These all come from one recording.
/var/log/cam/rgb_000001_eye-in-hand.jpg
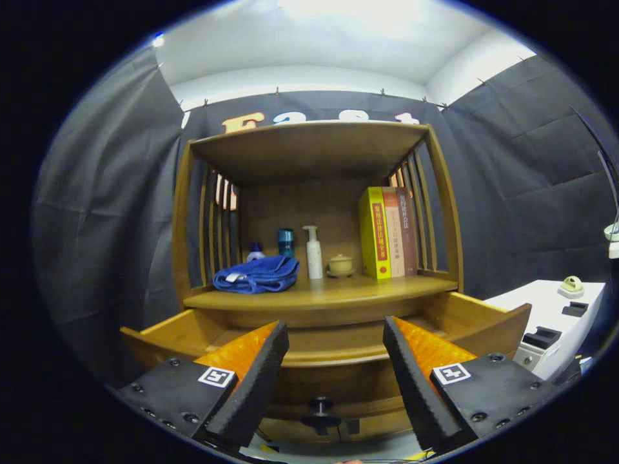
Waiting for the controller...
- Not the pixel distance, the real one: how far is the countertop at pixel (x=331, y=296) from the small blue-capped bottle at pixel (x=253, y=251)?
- Roughly 0.414 m.
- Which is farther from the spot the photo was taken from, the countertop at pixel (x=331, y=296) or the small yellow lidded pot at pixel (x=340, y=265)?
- The small yellow lidded pot.
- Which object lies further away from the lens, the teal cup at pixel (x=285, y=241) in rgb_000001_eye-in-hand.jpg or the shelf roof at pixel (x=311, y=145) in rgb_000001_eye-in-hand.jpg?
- The teal cup.
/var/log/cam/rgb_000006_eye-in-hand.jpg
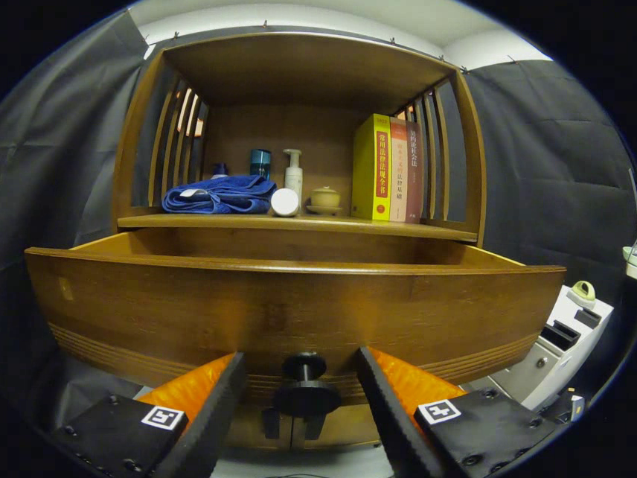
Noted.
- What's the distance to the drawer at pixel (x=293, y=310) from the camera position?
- Roughly 0.138 m.
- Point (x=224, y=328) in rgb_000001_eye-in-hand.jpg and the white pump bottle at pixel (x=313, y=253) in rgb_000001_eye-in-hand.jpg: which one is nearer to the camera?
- Point (x=224, y=328) in rgb_000001_eye-in-hand.jpg.
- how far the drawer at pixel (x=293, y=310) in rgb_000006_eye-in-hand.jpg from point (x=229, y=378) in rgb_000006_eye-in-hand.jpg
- Roughly 0.060 m.
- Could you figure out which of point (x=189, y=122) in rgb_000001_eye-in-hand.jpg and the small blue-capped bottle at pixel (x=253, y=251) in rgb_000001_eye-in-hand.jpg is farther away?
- Point (x=189, y=122) in rgb_000001_eye-in-hand.jpg.
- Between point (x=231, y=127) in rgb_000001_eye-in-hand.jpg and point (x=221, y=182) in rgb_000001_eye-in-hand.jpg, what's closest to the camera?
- Point (x=221, y=182) in rgb_000001_eye-in-hand.jpg.
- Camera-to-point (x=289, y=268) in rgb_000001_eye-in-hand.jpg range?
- Roughly 0.523 m.
